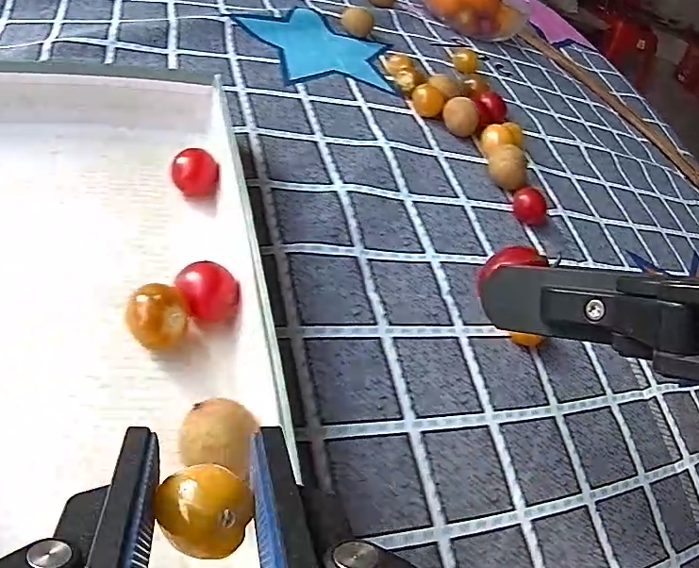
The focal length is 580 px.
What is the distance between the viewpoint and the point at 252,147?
0.957 ft

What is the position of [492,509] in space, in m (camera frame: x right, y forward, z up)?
(0.057, 0.204, -0.083)

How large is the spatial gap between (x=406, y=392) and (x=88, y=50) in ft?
0.87

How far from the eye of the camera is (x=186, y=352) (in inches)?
7.83

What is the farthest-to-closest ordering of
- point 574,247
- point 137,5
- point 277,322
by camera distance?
point 137,5, point 574,247, point 277,322

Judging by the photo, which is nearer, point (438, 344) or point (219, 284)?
point (219, 284)

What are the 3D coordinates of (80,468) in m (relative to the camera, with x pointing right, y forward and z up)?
(-0.079, 0.157, -0.057)

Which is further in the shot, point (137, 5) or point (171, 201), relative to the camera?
point (137, 5)

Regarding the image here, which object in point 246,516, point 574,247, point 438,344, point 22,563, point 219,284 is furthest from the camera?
point 574,247

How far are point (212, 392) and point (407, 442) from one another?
7.4cm

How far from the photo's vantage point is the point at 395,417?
0.22 metres

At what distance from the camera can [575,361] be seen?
27.2cm

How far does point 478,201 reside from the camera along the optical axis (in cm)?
33.0

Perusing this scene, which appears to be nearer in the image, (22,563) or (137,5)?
(22,563)

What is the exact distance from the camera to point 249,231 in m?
0.20

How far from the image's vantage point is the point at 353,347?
0.23 m

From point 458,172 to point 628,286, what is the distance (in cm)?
22.2

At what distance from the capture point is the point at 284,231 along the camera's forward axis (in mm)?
259

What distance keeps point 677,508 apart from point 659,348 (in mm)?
187

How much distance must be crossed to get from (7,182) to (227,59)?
177 mm

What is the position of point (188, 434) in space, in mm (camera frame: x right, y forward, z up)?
(-45, 159, -44)

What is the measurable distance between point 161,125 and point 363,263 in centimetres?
12.2

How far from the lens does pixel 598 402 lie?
0.853ft
